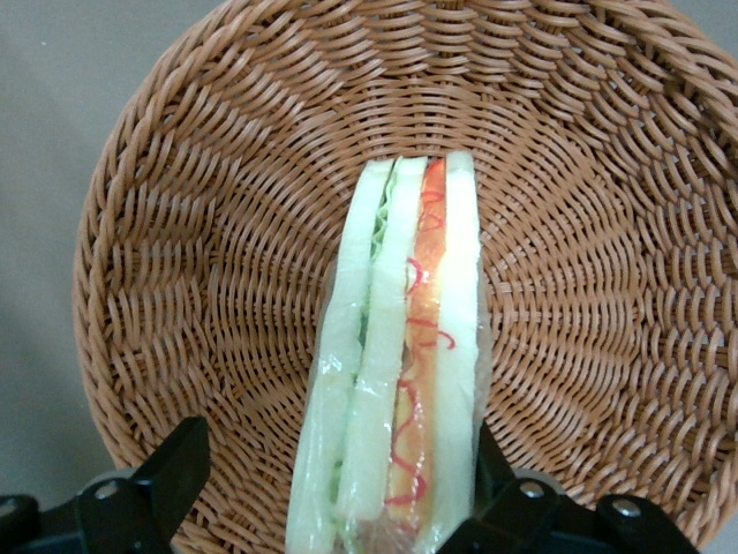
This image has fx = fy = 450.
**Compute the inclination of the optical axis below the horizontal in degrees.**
83°

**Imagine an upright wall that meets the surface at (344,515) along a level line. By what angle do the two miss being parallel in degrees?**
64°

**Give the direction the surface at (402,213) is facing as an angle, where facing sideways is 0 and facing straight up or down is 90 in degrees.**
48°

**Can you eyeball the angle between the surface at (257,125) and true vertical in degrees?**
32°

